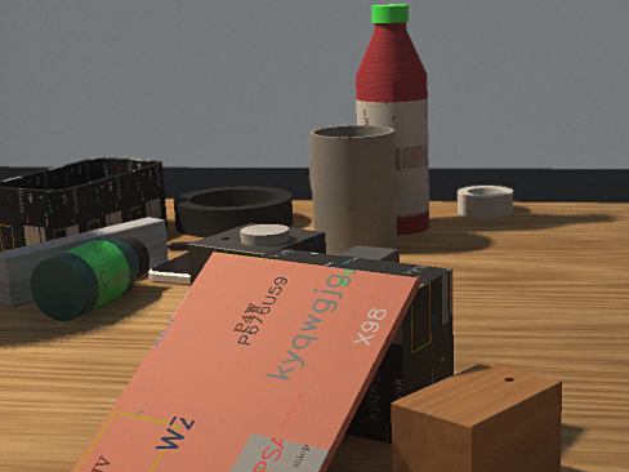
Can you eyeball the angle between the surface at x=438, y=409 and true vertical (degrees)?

89 deg.

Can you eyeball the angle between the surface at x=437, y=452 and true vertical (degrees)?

0 deg.

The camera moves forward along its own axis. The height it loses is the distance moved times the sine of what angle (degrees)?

13 deg.

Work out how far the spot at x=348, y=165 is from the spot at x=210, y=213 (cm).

14.6 cm.

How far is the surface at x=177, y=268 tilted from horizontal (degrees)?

2 deg.

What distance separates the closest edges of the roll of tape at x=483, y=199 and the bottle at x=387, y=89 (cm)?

4.3 cm.

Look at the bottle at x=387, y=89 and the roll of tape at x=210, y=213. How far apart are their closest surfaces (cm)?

6.2 cm.

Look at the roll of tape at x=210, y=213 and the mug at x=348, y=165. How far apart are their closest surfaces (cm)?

2.9 cm.

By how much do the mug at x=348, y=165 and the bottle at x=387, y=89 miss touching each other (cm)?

0.5 cm.

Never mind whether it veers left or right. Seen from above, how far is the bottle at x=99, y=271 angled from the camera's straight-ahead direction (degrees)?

24 deg.

